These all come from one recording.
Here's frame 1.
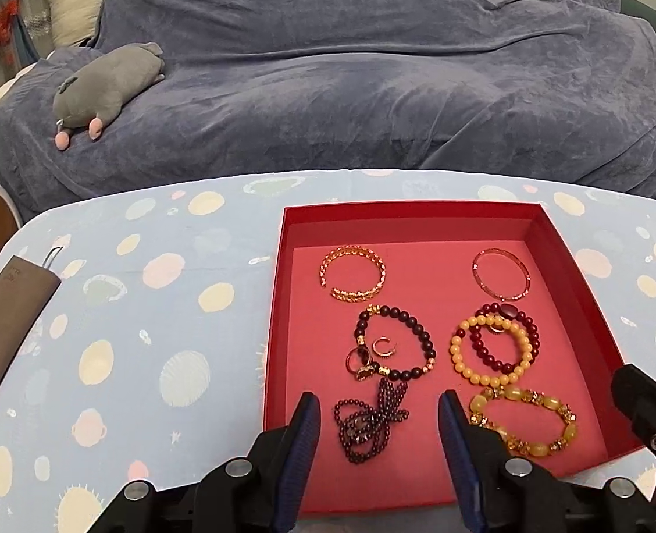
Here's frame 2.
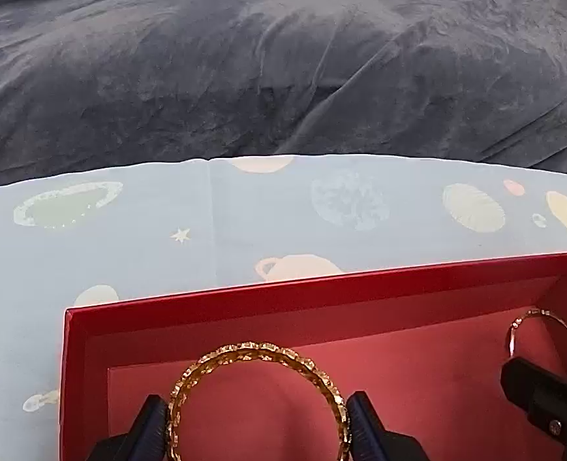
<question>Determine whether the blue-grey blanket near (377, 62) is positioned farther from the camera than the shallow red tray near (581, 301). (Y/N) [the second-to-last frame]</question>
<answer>Y</answer>
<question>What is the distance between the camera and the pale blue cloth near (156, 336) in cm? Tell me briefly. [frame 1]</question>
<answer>28.6 centimeters.</answer>
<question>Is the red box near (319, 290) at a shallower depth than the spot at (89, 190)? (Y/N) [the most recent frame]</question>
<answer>Y</answer>
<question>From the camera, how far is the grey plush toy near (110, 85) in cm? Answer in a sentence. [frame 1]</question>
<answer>It's roughly 78.2 centimeters from the lens.</answer>
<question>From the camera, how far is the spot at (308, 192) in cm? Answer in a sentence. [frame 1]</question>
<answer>The spot at (308, 192) sits about 40.5 centimeters away.</answer>
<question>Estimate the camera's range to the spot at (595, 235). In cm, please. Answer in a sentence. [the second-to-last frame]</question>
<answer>I'd estimate 33.4 centimeters.</answer>
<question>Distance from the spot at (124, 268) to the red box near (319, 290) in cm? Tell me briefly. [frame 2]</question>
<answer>Approximately 10.7 centimeters.</answer>
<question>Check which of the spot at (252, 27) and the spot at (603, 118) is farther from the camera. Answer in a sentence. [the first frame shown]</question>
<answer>The spot at (252, 27) is deeper.</answer>
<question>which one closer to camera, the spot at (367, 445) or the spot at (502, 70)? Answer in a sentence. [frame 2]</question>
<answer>Pretty sure it's the spot at (367, 445).</answer>
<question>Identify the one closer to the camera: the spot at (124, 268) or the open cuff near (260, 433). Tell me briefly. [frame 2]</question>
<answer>The open cuff near (260, 433), by the look of it.</answer>
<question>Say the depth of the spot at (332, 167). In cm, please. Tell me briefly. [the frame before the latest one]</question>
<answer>About 83.3 centimeters.</answer>
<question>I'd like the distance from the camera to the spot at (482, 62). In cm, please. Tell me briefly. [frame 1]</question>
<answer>Depth: 92.5 centimeters.</answer>
